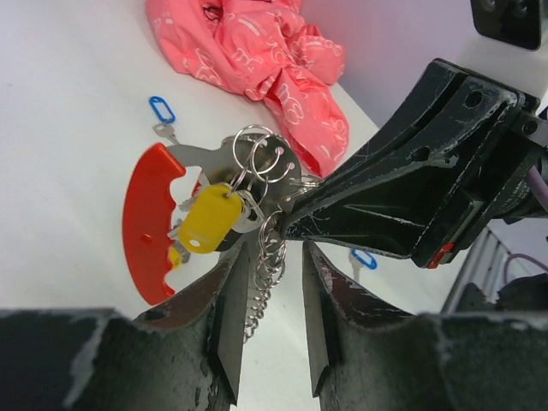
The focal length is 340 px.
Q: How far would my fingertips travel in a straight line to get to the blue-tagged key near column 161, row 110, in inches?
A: 14.1 inches away.
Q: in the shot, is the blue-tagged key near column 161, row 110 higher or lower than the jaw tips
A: In the shot, the blue-tagged key near column 161, row 110 appears higher than the jaw tips.
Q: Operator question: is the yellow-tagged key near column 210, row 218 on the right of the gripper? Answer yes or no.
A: No
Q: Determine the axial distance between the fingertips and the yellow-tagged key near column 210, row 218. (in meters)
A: 0.019 meters.
